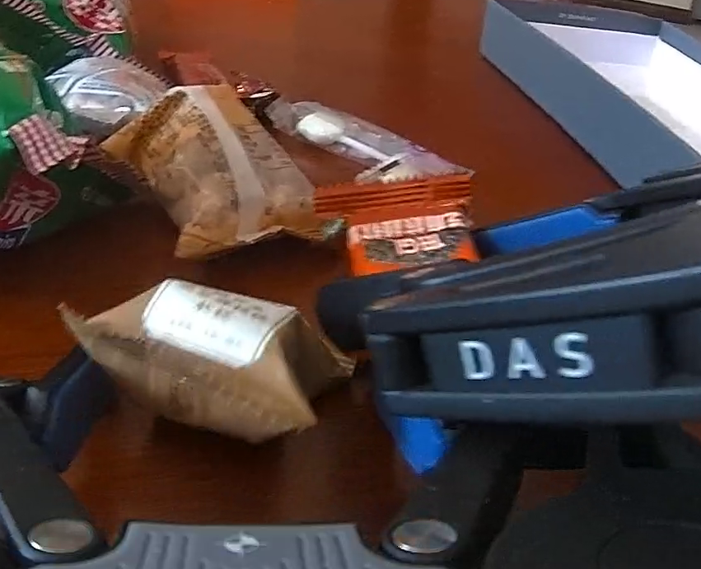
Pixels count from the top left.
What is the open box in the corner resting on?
The open box is resting on a reddish-brown, wood-like tabletop.
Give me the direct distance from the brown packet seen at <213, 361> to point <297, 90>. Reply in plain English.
Roughly 23.0 centimetres.
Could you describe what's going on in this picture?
A dark gripper with blue parts and the letters DAS on it is positioned over a shiny reddish-brown table, close to a brown packet with a white label. Behind it are more wrapped items, including a tan packet, an orange one, clear-wrapped pieces and green packaging. An open grey-blue box with a pale interior sits at the upper right.
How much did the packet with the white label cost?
I can't tell from the photo what that packet cost.
